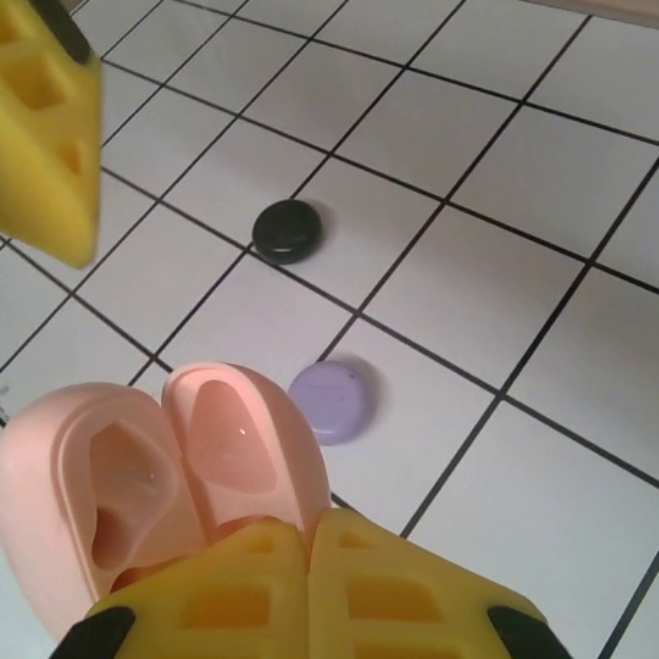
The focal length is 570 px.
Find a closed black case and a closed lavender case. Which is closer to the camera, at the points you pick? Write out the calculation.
Closed black case: pixel (289, 229), depth ≈ 38.2 cm
Closed lavender case: pixel (333, 402), depth ≈ 31.7 cm
Depths: 31.7 < 38.2
Closer: closed lavender case
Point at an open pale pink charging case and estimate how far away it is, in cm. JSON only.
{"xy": [154, 478], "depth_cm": 8.8}
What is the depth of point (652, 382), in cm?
29.7
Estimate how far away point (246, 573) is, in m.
0.07
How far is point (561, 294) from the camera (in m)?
0.33
